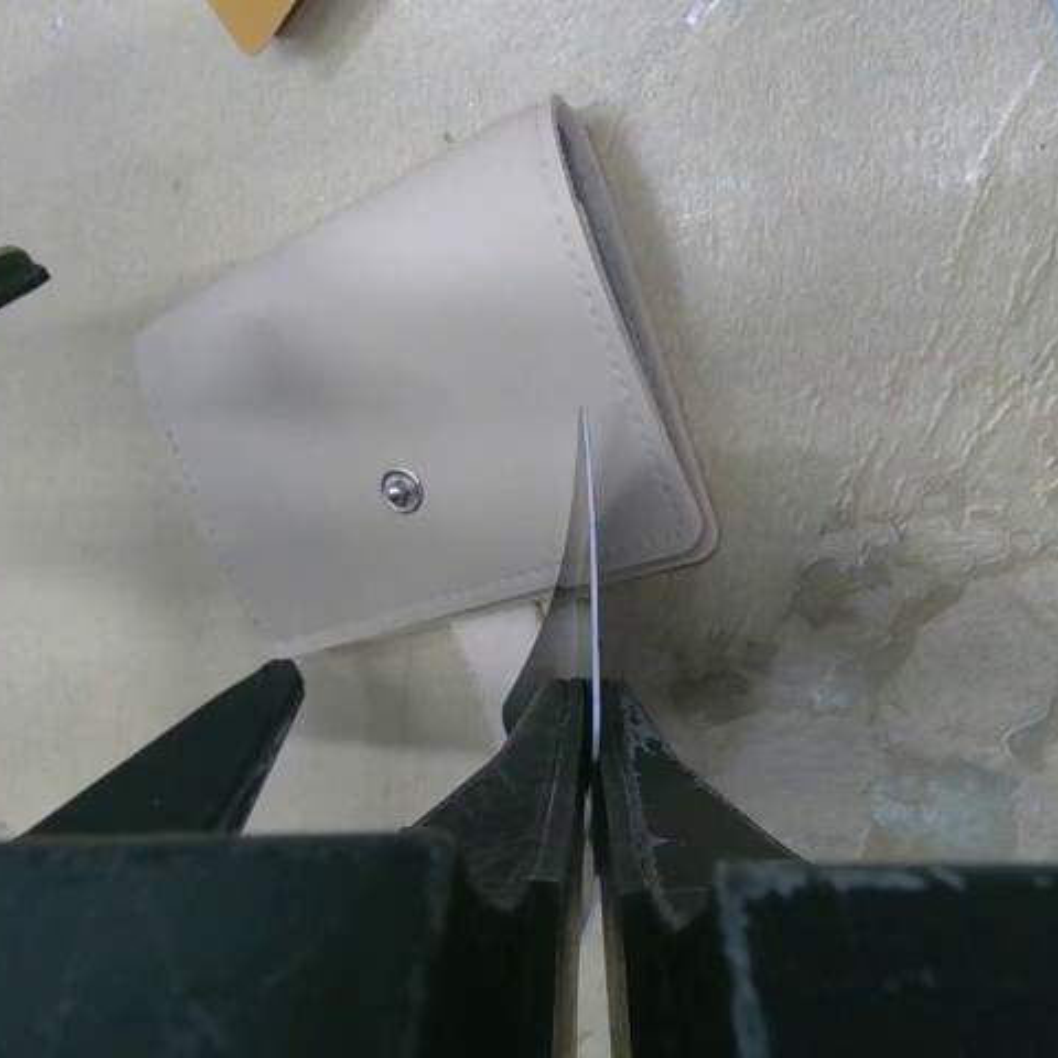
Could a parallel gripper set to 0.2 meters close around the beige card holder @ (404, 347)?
yep
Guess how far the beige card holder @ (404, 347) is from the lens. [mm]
roughly 166 millimeters
